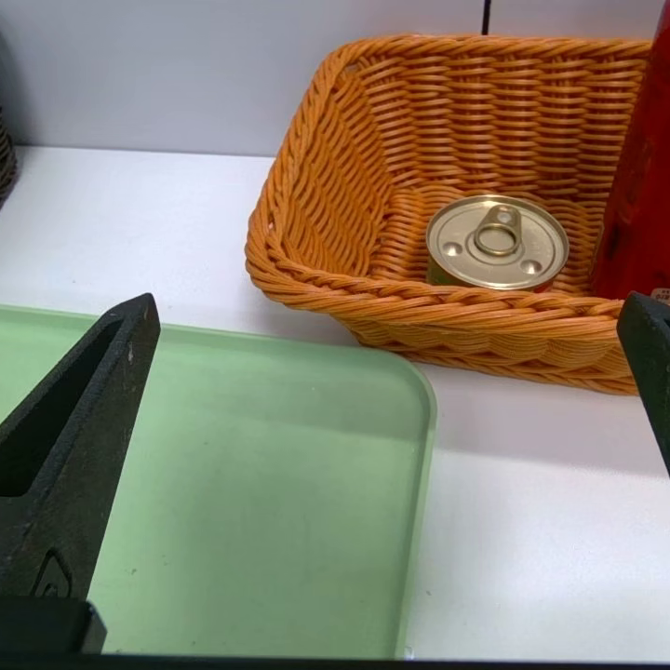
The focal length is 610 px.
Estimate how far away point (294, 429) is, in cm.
28.4
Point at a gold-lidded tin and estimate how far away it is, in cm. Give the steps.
Position in the image: (497, 240)
Edges: (426, 236), (568, 248)
Apparent span = sqrt((568 - 426)^2 + (248 - 236)^2) = 143 px
Actual span ≈ 6.6 cm
Depth = focal length * actual span / apparent span = 610 * 6.6 / 143 = 28.2 cm
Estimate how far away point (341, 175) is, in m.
0.314
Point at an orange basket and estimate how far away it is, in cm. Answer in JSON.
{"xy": [443, 119], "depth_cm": 34.8}
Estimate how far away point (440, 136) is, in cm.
35.5
